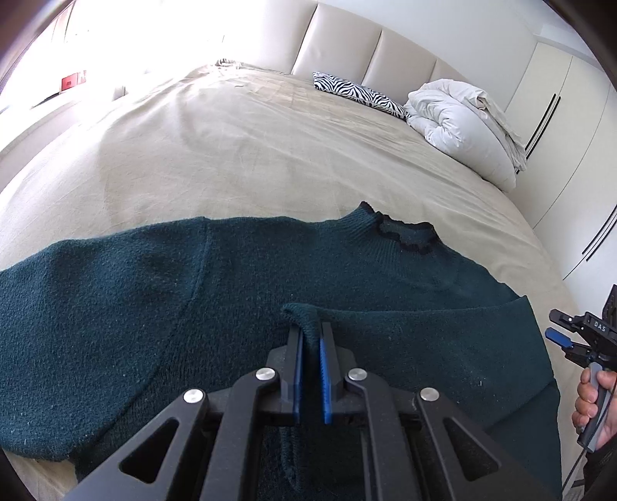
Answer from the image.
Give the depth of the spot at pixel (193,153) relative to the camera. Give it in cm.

It's about 20.9 cm away.

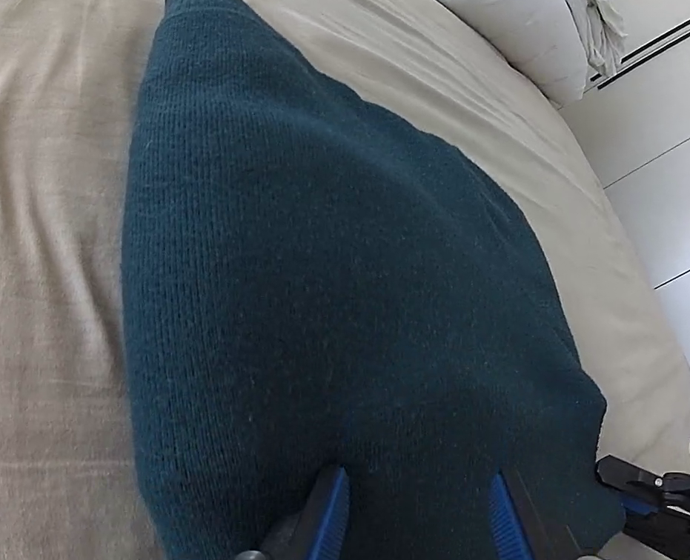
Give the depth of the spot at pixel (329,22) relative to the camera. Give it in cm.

It's about 34.7 cm away.

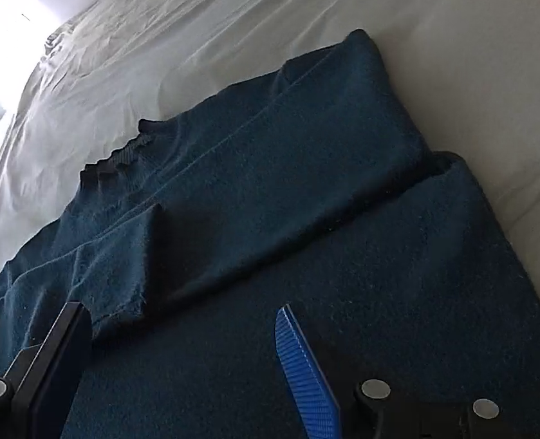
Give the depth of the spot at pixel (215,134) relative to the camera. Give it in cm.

It's about 29.6 cm away.

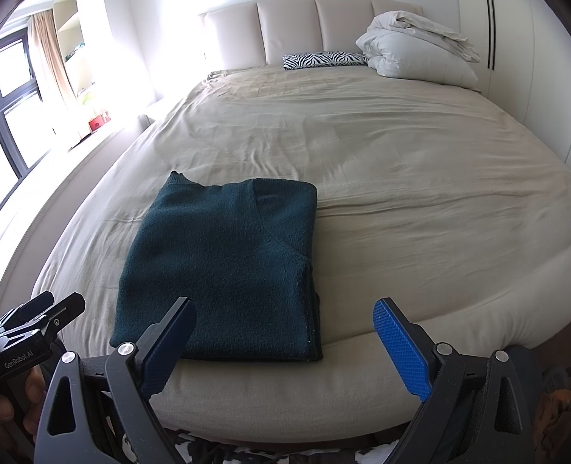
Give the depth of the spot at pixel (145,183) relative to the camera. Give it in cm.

It's about 51.4 cm away.

